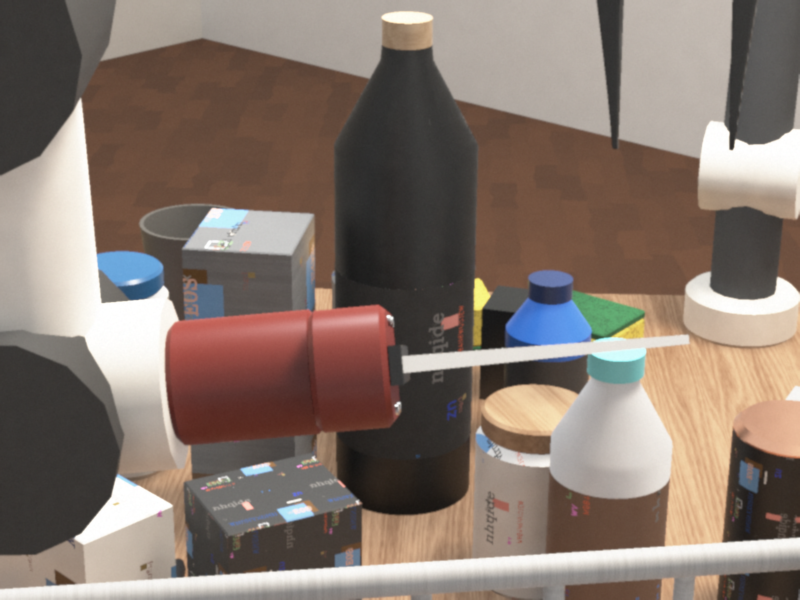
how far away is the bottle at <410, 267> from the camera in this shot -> ~39.9 in
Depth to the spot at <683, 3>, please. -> ~154.5 in
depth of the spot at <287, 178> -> ~151.5 in
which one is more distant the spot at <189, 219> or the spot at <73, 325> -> The spot at <189, 219>
